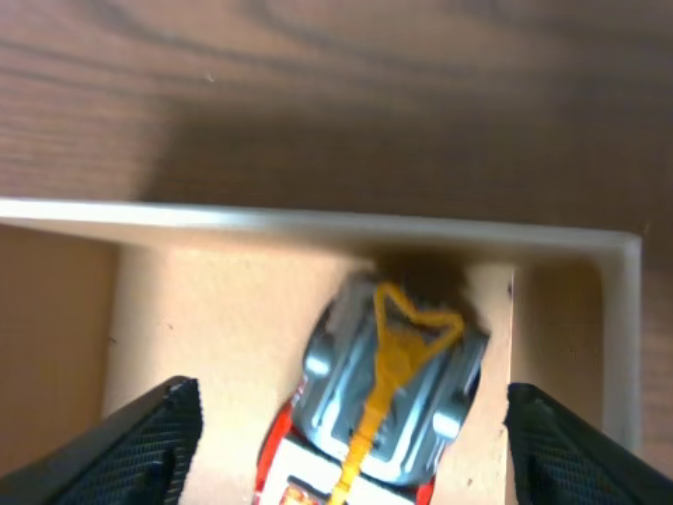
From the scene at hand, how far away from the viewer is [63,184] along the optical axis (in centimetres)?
22.8

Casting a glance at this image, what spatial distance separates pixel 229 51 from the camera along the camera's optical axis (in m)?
0.219

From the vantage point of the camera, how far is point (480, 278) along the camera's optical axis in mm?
189

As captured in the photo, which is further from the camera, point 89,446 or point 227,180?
point 227,180

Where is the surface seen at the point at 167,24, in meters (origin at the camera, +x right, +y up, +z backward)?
(-0.084, 0.113, -0.226)

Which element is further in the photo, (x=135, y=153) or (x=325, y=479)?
(x=135, y=153)

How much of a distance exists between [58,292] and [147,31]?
0.135 m

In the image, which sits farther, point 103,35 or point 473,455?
point 103,35

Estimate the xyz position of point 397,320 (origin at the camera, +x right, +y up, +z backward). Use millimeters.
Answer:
(16, -18, -121)

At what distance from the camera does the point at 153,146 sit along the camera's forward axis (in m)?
0.222

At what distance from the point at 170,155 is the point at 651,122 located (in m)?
0.215

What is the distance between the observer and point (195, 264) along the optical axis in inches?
8.32

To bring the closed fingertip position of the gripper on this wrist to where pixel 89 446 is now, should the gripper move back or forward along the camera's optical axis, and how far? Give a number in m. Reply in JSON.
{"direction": "back", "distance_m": 0.026}

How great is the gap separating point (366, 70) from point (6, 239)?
0.515 ft

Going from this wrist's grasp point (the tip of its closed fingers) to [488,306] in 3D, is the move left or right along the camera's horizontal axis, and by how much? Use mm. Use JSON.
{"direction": "right", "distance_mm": 61}

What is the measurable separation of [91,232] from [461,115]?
15.6 cm

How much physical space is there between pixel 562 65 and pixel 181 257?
191mm

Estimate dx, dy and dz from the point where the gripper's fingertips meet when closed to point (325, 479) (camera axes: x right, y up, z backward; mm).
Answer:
(-6, -27, -28)

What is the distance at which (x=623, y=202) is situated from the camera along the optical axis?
0.185 m

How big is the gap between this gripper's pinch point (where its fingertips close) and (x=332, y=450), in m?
0.034

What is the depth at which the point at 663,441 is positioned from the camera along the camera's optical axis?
175 millimetres

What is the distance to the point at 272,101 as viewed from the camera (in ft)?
0.701

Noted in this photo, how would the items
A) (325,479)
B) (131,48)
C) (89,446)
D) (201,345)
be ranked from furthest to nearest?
(131,48)
(201,345)
(325,479)
(89,446)

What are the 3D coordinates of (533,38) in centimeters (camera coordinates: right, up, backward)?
(8.7, 9.5, -19.7)

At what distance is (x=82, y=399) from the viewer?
0.199m

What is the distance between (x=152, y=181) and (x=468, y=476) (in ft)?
0.633

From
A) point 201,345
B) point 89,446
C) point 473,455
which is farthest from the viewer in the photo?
point 201,345
